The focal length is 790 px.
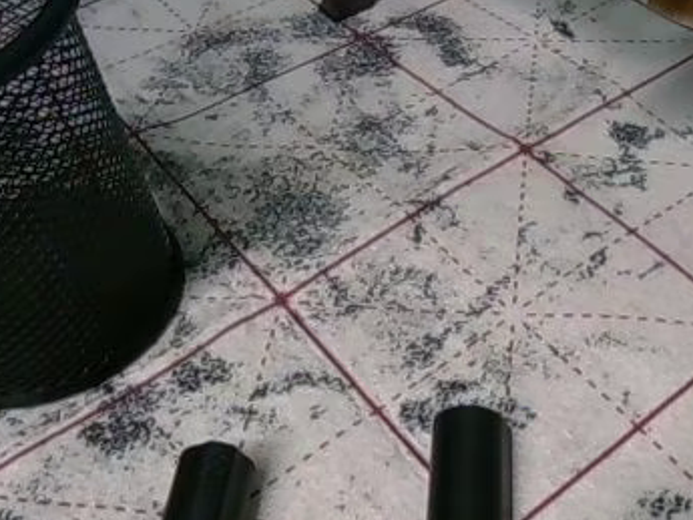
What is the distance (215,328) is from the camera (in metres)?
0.243

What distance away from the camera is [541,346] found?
0.729 feet

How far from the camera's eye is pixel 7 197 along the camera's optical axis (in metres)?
0.189

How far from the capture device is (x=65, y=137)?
19.5 cm

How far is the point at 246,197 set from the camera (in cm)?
28.0

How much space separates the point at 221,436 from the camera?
21.7 cm

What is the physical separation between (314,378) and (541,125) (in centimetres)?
13.0

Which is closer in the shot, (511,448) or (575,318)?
(511,448)

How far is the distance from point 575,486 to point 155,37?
259 millimetres

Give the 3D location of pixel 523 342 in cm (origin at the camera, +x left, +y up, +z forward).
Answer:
(-5.1, -2.4, 22.4)

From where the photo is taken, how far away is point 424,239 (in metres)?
0.256

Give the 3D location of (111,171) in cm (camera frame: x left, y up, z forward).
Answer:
(5.9, 2.2, 21.4)

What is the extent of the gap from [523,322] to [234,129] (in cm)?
13.7

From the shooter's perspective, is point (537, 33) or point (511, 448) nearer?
point (511, 448)

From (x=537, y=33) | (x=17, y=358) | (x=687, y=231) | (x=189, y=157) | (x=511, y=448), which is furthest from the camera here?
(x=537, y=33)

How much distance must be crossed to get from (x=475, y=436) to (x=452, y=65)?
0.177 m

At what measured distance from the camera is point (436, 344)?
0.228 m

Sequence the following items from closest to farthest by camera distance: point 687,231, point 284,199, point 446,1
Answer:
point 687,231
point 284,199
point 446,1

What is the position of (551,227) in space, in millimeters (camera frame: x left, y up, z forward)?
(-66, 10, 252)

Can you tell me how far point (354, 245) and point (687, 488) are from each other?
0.410 feet

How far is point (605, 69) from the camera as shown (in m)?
0.306

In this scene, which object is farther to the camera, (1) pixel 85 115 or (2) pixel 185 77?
(2) pixel 185 77

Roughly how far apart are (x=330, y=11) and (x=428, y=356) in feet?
0.599
